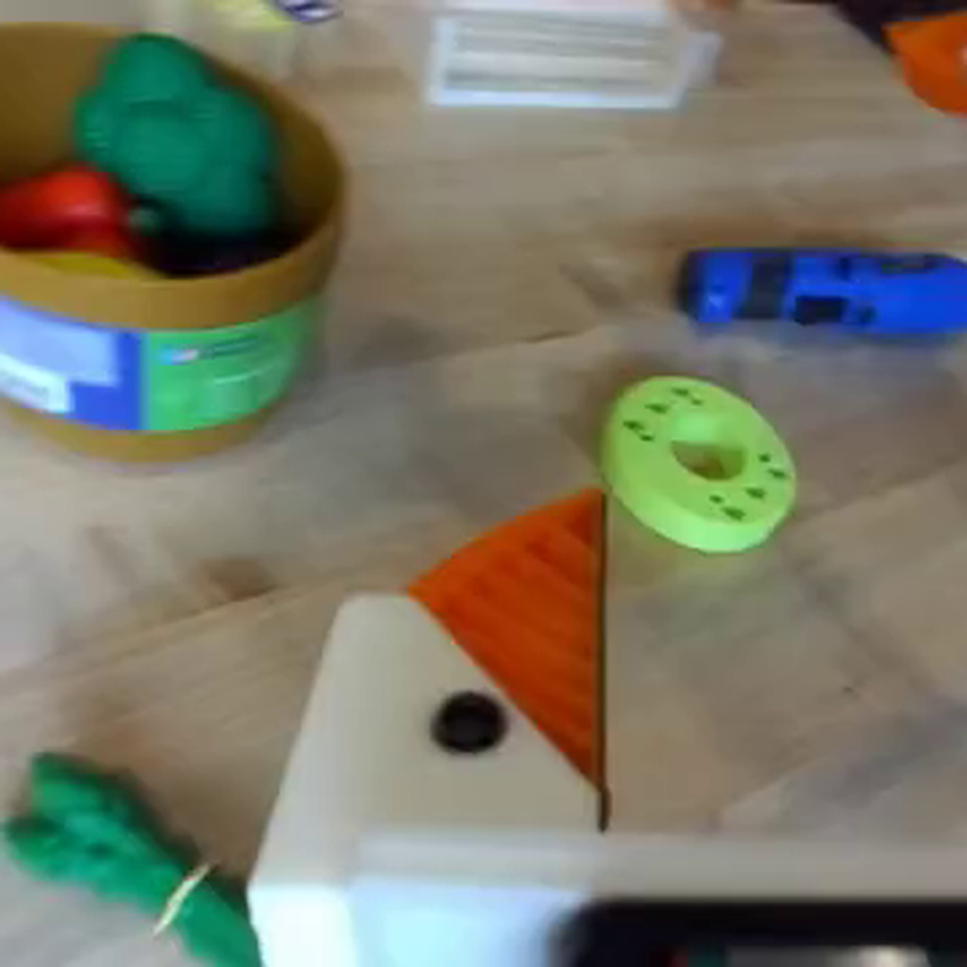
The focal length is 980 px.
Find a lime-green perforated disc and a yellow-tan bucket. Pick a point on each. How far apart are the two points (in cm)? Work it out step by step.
Lime-green perforated disc: at (694, 452), depth: about 45.6 cm
Yellow-tan bucket: at (127, 361), depth: about 30.7 cm
Offset across the image: about 19.4 cm
Depth offset = 45.6 - 30.7 = 14.9 cm
Straight-line distance = sqrt(offset across the image^2 + depth offset^2) = sqrt(19.4^2 + 14.9^2) = 24.5 cm
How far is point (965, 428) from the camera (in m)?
0.55
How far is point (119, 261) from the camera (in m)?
0.33
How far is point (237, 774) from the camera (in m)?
0.31
